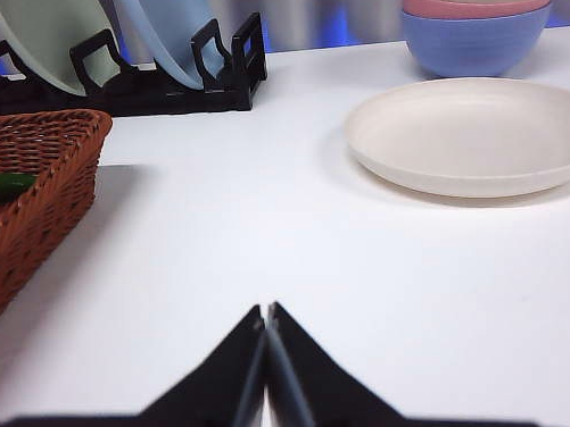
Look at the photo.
Seen from the camera, the spot at pixel (x=259, y=321) lies at a depth of 116 millimetres.
The distance from the camera to the spot at pixel (x=157, y=386) is 258 millimetres.
From where the picture was taken, the spot at pixel (x=290, y=38) is about 767 millimetres away.
In this image, the depth of the spot at pixel (x=323, y=117) is roughly 534 millimetres.
In this image, the depth of the spot at pixel (x=131, y=197) is roughly 431 millimetres.
From the viewpoint of this photo, the spot at pixel (x=416, y=77) is 604 millimetres away.
The spot at pixel (x=87, y=211) appears at a camera distance of 414 millimetres.
Measured in 3D, the distance from the spot at pixel (x=259, y=321) to the spot at pixel (x=87, y=211) is 337 millimetres.
